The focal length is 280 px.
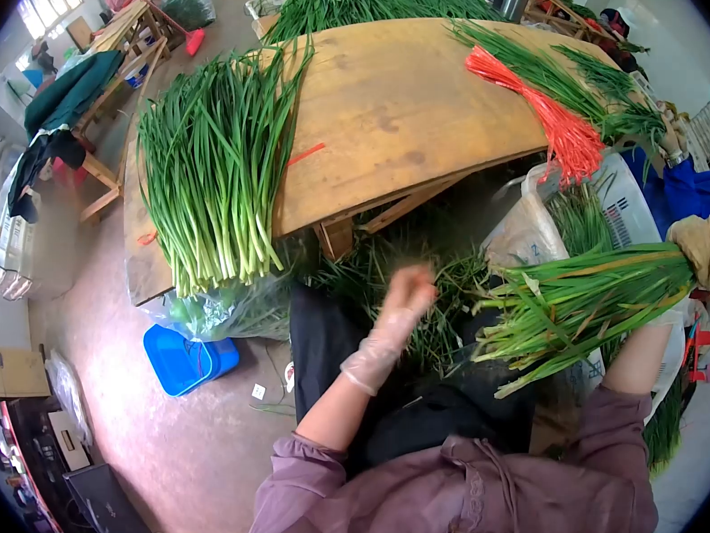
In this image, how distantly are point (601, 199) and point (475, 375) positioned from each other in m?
0.661

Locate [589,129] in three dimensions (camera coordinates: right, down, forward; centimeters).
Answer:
(50.9, -29.3, 37.7)

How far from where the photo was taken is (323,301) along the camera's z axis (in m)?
0.533

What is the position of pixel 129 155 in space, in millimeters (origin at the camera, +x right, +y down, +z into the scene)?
(-454, -219, 384)

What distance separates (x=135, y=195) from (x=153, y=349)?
566 mm

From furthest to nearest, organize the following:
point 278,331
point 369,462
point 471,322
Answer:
1. point 278,331
2. point 471,322
3. point 369,462

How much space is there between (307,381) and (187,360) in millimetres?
651

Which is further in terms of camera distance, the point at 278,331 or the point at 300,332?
the point at 278,331

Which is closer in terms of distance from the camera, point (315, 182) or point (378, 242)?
point (315, 182)

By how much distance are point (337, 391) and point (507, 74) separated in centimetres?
63.8

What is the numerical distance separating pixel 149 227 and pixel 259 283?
12.38 inches

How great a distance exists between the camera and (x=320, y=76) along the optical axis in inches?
15.89

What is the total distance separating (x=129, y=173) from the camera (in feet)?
1.220

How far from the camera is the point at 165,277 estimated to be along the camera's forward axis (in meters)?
0.325

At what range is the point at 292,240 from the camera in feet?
2.147

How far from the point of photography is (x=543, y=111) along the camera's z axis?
1.271ft

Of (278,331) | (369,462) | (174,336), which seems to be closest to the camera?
(369,462)

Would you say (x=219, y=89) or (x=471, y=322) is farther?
(x=471, y=322)

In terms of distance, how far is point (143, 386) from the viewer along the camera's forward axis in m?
0.818

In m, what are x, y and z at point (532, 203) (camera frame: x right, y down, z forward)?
(0.310, -0.108, 0.400)

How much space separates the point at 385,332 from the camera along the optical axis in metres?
0.336

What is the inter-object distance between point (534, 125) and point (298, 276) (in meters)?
0.629

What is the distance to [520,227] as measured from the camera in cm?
45.7
